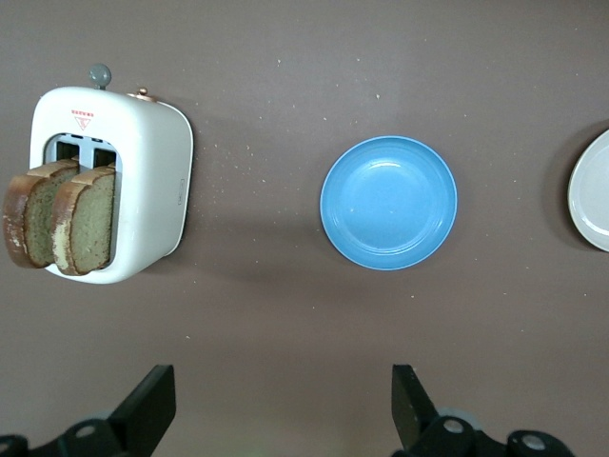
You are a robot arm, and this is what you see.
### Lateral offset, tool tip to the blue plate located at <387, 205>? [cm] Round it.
Roughly 13 centimeters to the right for the blue plate located at <387, 205>.

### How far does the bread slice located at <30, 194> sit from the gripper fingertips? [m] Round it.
About 0.33 meters straight-line.

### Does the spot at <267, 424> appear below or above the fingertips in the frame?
The spot at <267, 424> appears below the fingertips in the frame.

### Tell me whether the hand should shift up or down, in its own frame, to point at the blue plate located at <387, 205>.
In the end effector's frame, pointing straight at the blue plate located at <387, 205> requires the gripper to move up.

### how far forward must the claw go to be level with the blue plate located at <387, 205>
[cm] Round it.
40 centimeters in the pointing direction.

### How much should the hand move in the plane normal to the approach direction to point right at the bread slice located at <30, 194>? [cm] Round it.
The sideways and vertical offset from the gripper's axis to the bread slice located at <30, 194> is 25 centimeters to the left and 8 centimeters up.

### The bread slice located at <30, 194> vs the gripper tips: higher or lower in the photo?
In the photo, the bread slice located at <30, 194> appears higher than the gripper tips.

